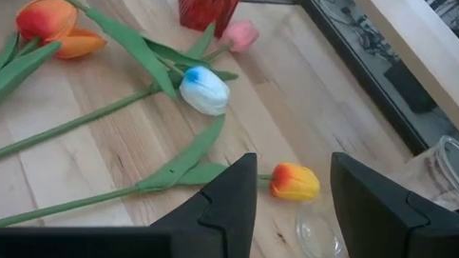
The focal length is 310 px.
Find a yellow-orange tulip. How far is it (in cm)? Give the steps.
Pixel: (295, 182)
Opposite edges: (272, 179), (318, 184)
Size in the image = sqrt((318 - 272)**2 + (184 - 179)**2) = 46 px
Real size ~ 4.2 cm
Distance from the camera = focal length * real size / size in the image = 310 * 4.2 / 46 = 28.3 cm
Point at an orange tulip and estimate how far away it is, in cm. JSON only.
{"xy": [47, 17], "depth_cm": 22.0}
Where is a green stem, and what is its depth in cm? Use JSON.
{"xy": [13, 148], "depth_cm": 18.8}
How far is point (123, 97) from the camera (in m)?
0.251
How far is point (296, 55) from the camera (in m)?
0.440
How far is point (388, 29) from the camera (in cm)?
26.6
